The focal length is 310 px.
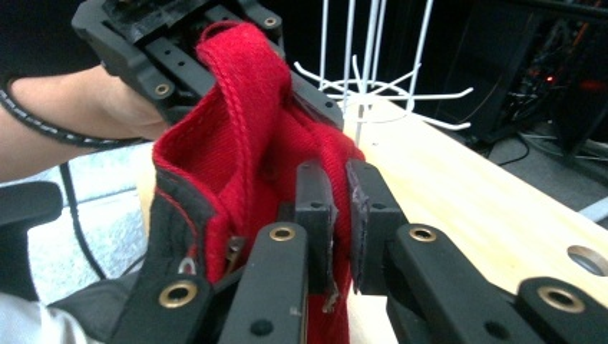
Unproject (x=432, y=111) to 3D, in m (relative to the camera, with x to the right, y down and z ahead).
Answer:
(0.723, -0.339, 1.745)

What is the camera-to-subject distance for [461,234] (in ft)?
1.47

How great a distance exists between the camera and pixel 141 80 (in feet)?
0.40

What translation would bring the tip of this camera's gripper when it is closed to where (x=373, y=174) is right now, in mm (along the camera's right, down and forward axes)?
(13, -6, -16)

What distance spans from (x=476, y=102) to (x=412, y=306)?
1.80m

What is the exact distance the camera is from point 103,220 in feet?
4.54

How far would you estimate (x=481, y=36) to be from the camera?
4.634 feet

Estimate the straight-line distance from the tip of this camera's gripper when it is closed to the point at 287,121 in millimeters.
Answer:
29

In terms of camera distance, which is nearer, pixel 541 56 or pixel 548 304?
pixel 548 304

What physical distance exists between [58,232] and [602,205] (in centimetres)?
235.3

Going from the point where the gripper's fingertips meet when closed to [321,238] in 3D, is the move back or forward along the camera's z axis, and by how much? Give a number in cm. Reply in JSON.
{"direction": "back", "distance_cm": 3.4}

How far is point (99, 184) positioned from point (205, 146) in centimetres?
176.5

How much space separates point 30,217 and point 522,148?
2140 millimetres

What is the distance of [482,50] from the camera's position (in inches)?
56.86

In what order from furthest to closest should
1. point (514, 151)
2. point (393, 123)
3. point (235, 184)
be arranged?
point (514, 151) > point (393, 123) > point (235, 184)

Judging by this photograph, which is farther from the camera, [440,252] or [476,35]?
[476,35]

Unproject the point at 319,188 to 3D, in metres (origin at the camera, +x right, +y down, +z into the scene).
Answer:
(0.004, 0.005, 0.087)

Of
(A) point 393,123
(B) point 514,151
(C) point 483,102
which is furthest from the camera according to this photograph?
(B) point 514,151

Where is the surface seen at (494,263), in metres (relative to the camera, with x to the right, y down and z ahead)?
(0.252, 0.121, 0.410)

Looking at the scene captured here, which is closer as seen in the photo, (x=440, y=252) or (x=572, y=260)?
(x=440, y=252)

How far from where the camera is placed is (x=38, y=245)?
1.26 metres

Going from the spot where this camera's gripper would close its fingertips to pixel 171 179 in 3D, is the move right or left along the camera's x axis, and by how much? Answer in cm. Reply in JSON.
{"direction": "left", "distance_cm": 4.6}

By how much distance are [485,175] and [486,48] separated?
115.9 centimetres

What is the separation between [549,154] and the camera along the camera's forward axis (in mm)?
1746

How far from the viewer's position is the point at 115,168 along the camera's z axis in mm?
1658

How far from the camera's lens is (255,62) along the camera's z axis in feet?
0.35
